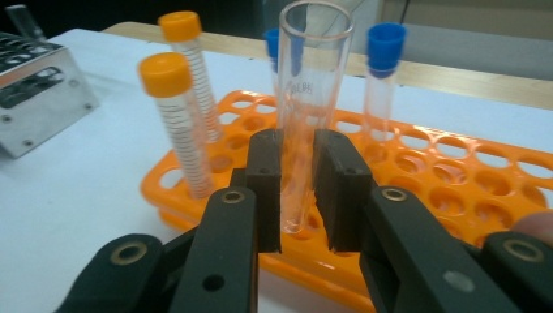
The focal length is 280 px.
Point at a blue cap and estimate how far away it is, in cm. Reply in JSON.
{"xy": [386, 34], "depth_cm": 13.0}
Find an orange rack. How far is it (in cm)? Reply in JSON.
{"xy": [480, 180], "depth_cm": 16.8}
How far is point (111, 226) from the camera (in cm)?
21.8
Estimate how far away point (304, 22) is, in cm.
7.3
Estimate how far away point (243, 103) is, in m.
0.26
